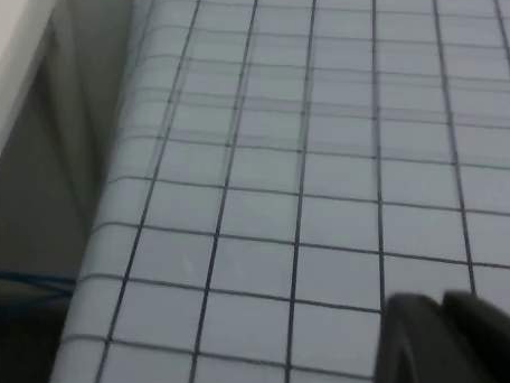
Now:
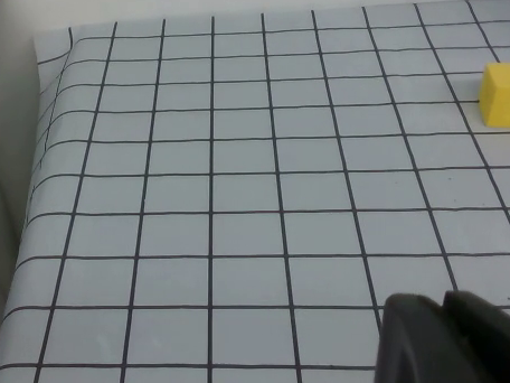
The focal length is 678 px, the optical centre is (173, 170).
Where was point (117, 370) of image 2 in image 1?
[200, 293]
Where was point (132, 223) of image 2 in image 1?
[223, 154]
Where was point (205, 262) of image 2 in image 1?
[294, 199]
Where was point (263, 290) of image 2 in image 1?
[353, 234]
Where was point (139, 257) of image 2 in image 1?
[228, 187]
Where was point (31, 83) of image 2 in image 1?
out of view
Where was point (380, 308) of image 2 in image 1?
[474, 265]
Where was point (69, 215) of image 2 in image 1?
[160, 139]
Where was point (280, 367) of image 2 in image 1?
[364, 311]
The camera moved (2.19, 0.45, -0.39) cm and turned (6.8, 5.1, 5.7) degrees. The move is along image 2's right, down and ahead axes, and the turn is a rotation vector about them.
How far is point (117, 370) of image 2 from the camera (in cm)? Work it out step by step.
Same point in image 1: (200, 293)
Lens distortion: small
Without the rotation = (200, 293) rotated by (-6.8, -5.1, -5.7) degrees = (156, 378)
Shift in x = 156 − 117 = 39 px
Pixels from centre = 156 − 173 = -17 px
Depth = (focal length × move right − pixels from centre × move ahead) ÷ shift = (678 × 2.19 − (-17) × (-0.39)) ÷ 39 = (1484.82 − 6.63) ÷ 39 = 1478.19 ÷ 39 = 37.9 cm
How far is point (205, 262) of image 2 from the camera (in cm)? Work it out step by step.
Same point in image 1: (294, 199)
Lens distortion: small
Without the rotation = (294, 199) rotated by (-6.8, -5.1, -5.7) degrees = (240, 270)
Shift in x = 240 − 205 = 35 px
Pixels from centre = 240 − 173 = 67 px
Depth = (focal length × move right − pixels from centre × move ahead) ÷ shift = (678 × 2.19 − 67 × (-0.39)) ÷ 35 = (1484.82 − (-26.13)) ÷ 35 = 1510.95 ÷ 35 = 43.2 cm
